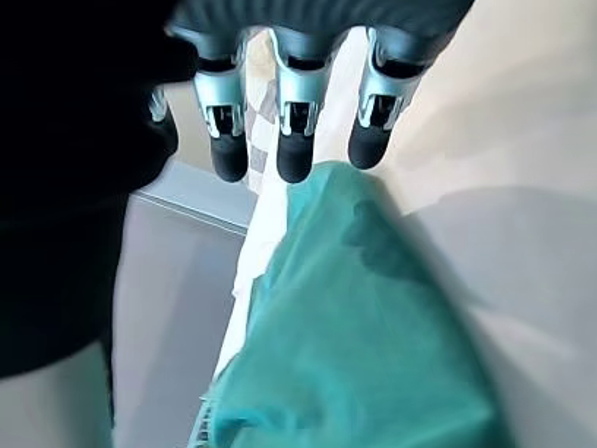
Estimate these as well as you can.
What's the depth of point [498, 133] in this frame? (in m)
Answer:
Approximately 0.16 m.
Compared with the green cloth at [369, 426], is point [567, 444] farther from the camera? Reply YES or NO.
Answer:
NO.
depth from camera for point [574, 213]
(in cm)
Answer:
I'd estimate 12 cm.
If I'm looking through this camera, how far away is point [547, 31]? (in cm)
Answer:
That's 16 cm.
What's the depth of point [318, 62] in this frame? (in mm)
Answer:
About 130 mm from the camera.
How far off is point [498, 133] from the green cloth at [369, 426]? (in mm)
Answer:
They're about 110 mm apart.
